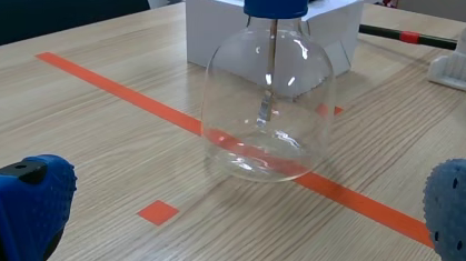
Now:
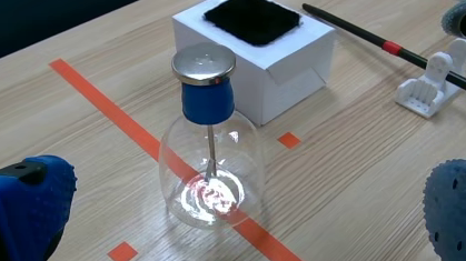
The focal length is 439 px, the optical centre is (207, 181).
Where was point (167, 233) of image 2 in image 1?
[213, 190]
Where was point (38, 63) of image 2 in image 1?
[19, 55]
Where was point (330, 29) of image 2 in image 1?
out of view
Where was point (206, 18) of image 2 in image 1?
out of view
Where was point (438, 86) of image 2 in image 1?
out of view
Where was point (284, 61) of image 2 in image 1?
[320, 20]
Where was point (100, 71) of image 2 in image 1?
[97, 60]
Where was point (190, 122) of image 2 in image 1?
[255, 24]
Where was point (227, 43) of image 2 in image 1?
hidden
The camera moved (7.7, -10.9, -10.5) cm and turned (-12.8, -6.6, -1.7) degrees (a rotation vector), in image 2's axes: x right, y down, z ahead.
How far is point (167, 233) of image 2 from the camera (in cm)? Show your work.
Match in image 1: (213, 190)
Lens distortion: small
With the camera's turn undone = (213, 190) rotated by (12.8, 6.6, 1.7) degrees = (266, 91)
Disparity in y = 91 - 233 = -142 px
Pixels from centre = 91 - 181 = -90 px
Depth = (focal length * move down - pixels from centre * move ahead) / disparity = (439 * (-10.9) - (-90) * (-10.5)) / (-142) = (-4785.1 - 945) / (-142) = -5730.1 / (-142) = 40.4 cm
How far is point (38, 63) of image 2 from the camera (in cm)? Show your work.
Match in image 1: (19, 55)
Lens distortion: small
With the camera's turn undone = (19, 55) rotated by (12.8, 6.6, 1.7) degrees = (67, -57)
Disparity in y = -57 - 63 = -120 px
Pixels from centre = -57 - 181 = -238 px
Depth = (focal length * move down - pixels from centre * move ahead) / disparity = (439 * (-10.9) - (-238) * (-10.5)) / (-120) = (-4785.1 - 2499) / (-120) = -7284.1 / (-120) = 60.7 cm
